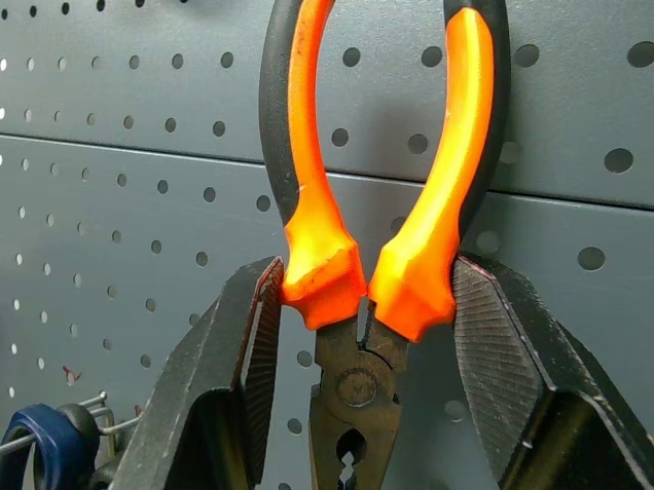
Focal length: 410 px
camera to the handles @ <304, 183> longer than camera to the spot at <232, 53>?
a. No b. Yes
a
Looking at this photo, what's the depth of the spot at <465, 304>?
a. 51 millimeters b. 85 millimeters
b
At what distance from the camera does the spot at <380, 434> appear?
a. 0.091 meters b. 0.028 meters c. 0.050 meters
a
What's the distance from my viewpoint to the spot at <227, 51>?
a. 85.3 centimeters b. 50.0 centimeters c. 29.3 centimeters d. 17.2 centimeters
d
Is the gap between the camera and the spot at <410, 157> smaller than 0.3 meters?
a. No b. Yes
b
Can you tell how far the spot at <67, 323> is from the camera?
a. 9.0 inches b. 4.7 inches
a
